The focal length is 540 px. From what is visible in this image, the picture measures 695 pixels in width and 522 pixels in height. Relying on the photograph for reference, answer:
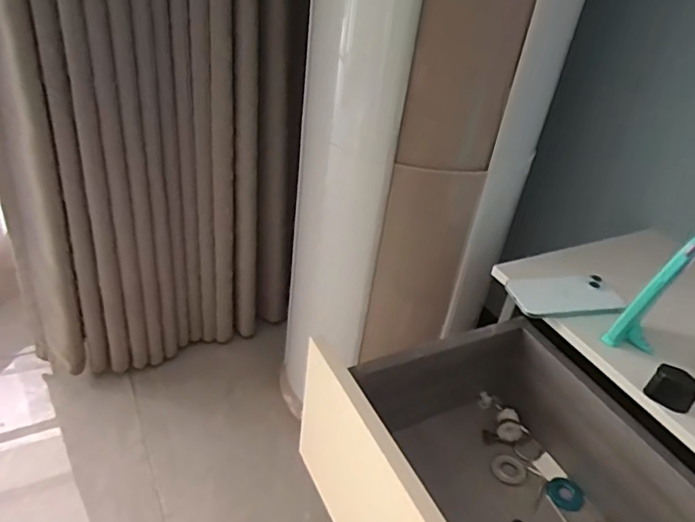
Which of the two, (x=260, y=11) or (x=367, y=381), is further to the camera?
(x=260, y=11)

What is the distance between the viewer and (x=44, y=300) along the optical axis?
38.88 inches

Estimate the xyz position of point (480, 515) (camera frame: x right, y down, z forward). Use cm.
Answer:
(15.8, 30.3, 63.9)

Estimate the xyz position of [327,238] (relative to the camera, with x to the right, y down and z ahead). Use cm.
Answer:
(-3.3, -3.8, 88.8)

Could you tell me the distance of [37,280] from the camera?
987 mm

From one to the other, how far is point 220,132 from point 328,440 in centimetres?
57.4

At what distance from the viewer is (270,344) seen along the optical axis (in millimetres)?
1178

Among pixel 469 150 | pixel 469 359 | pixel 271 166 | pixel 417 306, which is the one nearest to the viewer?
pixel 469 359

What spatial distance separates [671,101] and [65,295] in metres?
1.061

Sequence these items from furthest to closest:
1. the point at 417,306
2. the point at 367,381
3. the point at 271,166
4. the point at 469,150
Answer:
the point at 271,166 → the point at 417,306 → the point at 469,150 → the point at 367,381

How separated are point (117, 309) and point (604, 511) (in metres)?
0.855

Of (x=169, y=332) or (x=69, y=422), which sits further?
(x=169, y=332)

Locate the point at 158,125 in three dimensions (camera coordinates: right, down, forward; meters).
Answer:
(-0.311, -0.221, 0.883)

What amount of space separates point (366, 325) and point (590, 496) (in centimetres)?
38.6

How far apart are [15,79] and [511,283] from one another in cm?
73.9

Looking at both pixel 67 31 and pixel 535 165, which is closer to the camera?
pixel 67 31

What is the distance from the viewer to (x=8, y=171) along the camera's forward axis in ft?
2.709

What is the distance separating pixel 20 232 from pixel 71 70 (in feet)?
0.990

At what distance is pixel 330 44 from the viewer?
73.6 cm

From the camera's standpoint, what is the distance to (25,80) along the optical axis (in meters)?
0.756

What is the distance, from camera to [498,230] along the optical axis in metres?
0.875

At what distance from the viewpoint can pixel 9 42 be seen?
0.736 meters

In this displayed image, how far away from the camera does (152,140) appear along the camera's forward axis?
885 mm
